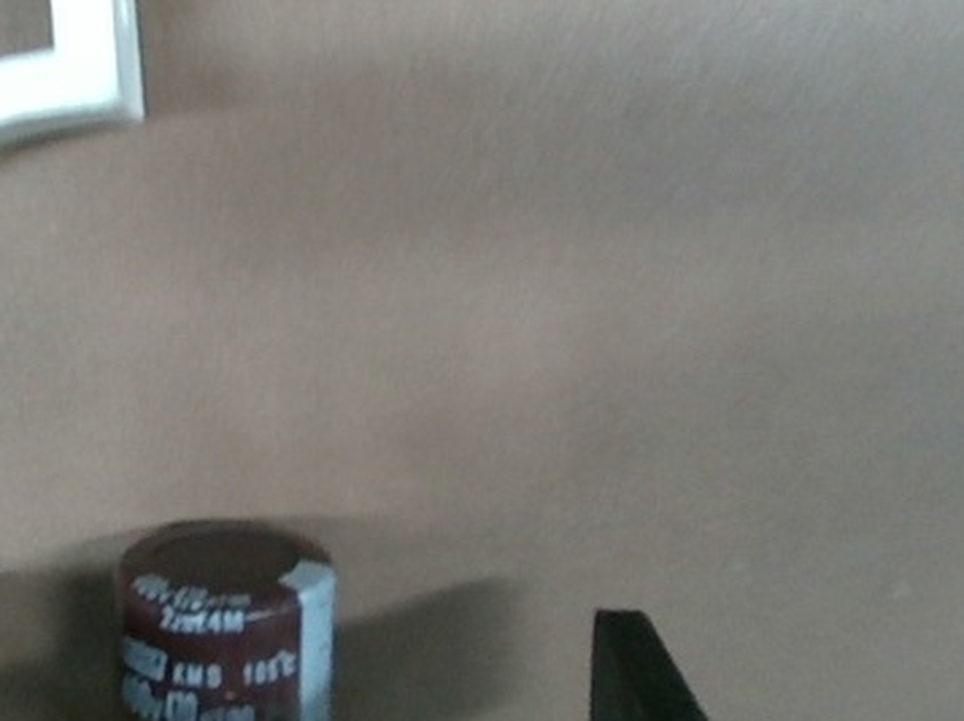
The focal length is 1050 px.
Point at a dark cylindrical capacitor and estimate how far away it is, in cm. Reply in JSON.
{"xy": [222, 598], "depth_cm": 13.1}
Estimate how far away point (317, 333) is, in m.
0.154
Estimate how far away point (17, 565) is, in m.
0.154
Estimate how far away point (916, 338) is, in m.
0.166
